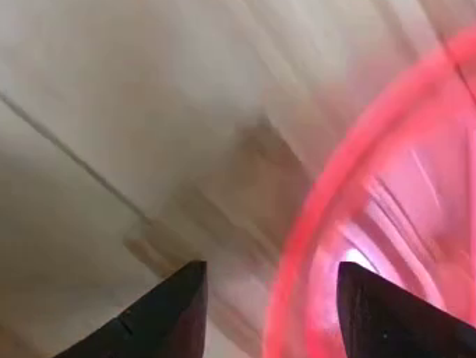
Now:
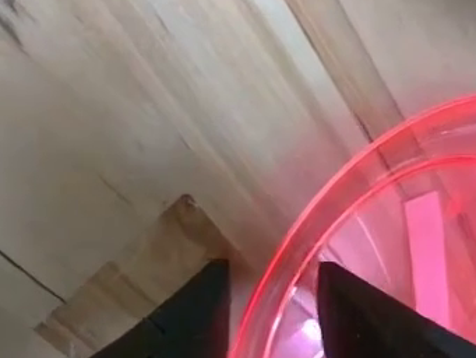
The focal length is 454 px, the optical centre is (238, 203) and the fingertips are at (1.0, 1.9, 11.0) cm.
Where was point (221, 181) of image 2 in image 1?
[295, 98]
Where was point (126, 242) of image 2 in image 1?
[206, 163]
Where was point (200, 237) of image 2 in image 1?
[275, 157]
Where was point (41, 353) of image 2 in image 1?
[129, 262]
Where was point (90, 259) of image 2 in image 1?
[171, 176]
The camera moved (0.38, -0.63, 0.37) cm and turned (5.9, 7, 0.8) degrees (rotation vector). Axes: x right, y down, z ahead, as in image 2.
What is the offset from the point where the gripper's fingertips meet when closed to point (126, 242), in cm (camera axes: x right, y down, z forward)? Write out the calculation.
Match in image 1: (206, 163)
Lens distortion: small
Without the rotation = (206, 163) rotated by (-5.9, -7, -0.8) degrees = (149, 210)
Shift in y = 210 − 242 = -32 px
Pixels from centre = 210 − 203 = 7 px
Depth = (focal length × move down − pixels from centre × move ahead) / shift = (454 × (-0.63) − 7 × 0.37) / (-32) = (-286.02 − 2.59) / (-32) = -288.61 / (-32) = 9.0 cm
Right of the camera = (x − centre x) × depth / focal length = (126 − 238) × 9.0 / 454 = -2.2 cm
Down from the camera = (y − centre y) × depth / focal length = (242 − 203) × 9.0 / 454 = 0.8 cm
Offset = (right, down, depth) − fingertips = (-2.2, 0.8, 9.0) − (1.0, 1.9, 11.0) = (-3.2, -1.1, -2.0) cm
Between the fingers? maybe
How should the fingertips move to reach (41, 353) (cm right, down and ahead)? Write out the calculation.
Match in image 1: (129, 262)
Lens distortion: small
Without the rotation = (129, 262) rotated by (-5.9, -7, -0.8) degrees = (67, 316)
Shift in y = 316 − 353 = -37 px
Pixels from centre = 316 − 203 = 113 px
Depth = (focal length × move down − pixels from centre × move ahead) / shift = (454 × (-0.63) − 113 × 0.37) / (-37) = (-286.02 − 41.81) / (-37) = -327.83 / (-37) = 8.9 cm
Right of the camera = (x − centre x) × depth / focal length = (41 − 238) × 8.9 / 454 = -3.9 cm
Down from the camera = (y − centre y) × depth / focal length = (353 − 203) × 8.9 / 454 = 2.9 cm
Offset = (right, down, depth) − fingertips = (-3.9, 2.9, 8.9) − (1.0, 1.9, 11.0) = (-4.9, 1.0, -2.1) cm
Between the fingers? maybe
